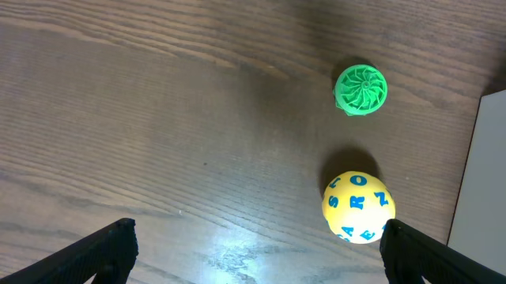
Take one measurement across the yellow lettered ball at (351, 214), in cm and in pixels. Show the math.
Actual size ≈ 6.3 cm
Edge pixels: (337, 236), (376, 178)
Size in the image = √((376 - 337)² + (236 - 178)²) = 70 px
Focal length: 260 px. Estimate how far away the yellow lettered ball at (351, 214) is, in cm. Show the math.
Depth = focal length · actual size / size in the image = 260 · 6.3 / 70 = 23.4 cm
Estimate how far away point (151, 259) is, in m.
0.292
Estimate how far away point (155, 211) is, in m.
0.296
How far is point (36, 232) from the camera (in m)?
0.305
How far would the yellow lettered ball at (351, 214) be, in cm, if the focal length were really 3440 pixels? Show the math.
Depth = focal length · actual size / size in the image = 3440 · 6.3 / 70 = 309.6 cm
